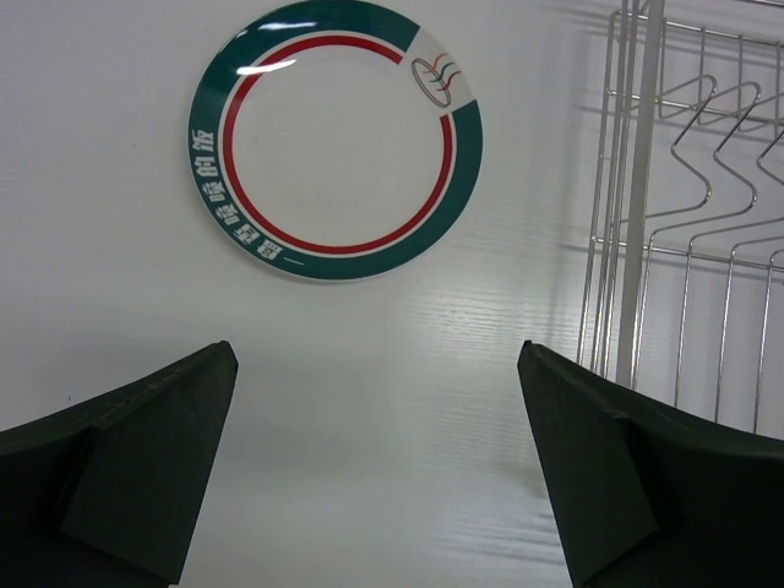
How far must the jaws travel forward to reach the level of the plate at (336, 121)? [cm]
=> About 23.1 centimeters
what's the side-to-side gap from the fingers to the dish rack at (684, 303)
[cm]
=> 21.9 centimeters to the right
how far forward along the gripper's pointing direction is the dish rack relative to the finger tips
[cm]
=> About 13.7 centimeters
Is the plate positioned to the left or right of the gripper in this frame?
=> Left
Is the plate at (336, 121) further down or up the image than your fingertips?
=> Up
